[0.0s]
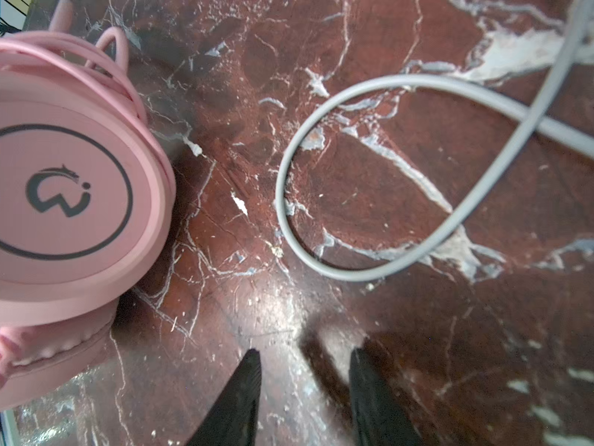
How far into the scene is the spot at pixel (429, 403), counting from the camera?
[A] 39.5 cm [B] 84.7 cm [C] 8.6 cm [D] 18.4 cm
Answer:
[C]
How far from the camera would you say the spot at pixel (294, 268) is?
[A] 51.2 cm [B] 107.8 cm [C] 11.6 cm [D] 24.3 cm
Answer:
[C]
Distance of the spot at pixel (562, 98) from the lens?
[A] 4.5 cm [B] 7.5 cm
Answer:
[B]
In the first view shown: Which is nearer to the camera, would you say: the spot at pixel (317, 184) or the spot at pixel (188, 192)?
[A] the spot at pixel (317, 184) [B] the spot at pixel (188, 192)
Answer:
[A]
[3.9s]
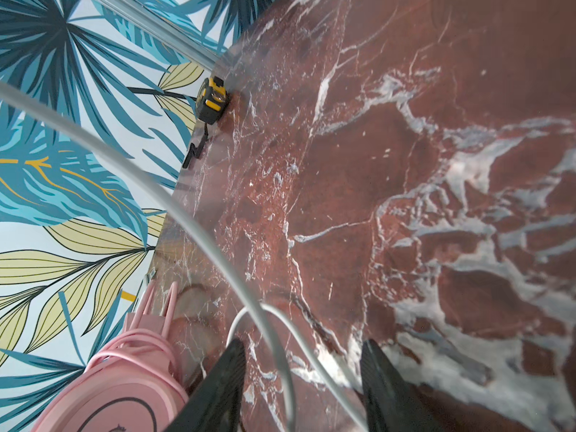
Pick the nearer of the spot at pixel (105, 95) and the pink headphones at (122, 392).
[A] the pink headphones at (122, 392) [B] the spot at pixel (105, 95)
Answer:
[A]
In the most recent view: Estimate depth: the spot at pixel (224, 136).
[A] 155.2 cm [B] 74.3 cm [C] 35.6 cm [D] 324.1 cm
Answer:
[C]
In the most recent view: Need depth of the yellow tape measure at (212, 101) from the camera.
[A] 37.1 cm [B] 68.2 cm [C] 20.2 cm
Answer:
[A]
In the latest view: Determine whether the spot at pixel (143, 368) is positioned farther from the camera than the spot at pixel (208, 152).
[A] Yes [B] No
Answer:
[B]
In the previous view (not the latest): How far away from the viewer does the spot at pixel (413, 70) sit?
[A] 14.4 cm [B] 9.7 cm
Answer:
[B]
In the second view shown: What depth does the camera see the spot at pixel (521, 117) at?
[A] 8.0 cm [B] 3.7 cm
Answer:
[A]
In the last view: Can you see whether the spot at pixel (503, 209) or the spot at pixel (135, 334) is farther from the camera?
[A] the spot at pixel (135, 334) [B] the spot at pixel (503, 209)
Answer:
[A]
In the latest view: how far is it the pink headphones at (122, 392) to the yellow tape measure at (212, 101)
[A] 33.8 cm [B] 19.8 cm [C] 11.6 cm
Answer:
[A]
